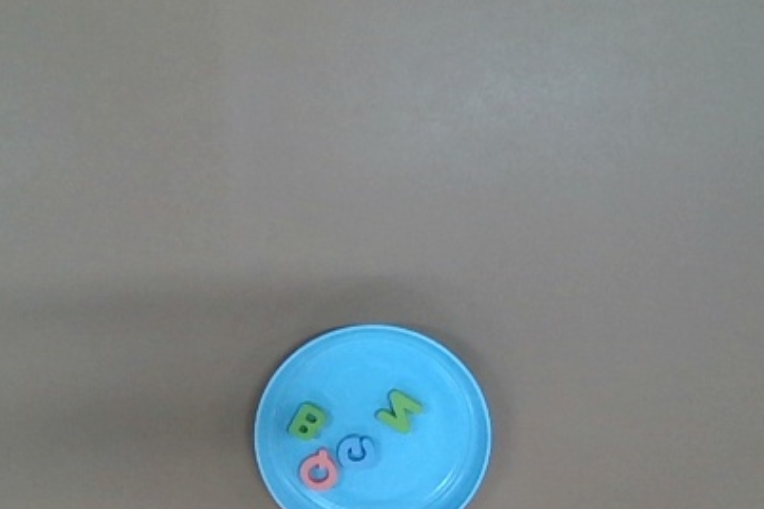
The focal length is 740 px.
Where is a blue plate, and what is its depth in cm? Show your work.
Position in the image: (373, 416)
Endpoints: (255, 436), (491, 436)
Apparent size = 491 − 255 = 236 px
Real size ≈ 19.8 cm
Distance from the camera = focal length × real size / apparent size = 740 × 19.8 / 236 = 62.1 cm
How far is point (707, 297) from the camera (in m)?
0.612
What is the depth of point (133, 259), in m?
0.608
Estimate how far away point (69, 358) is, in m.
0.627
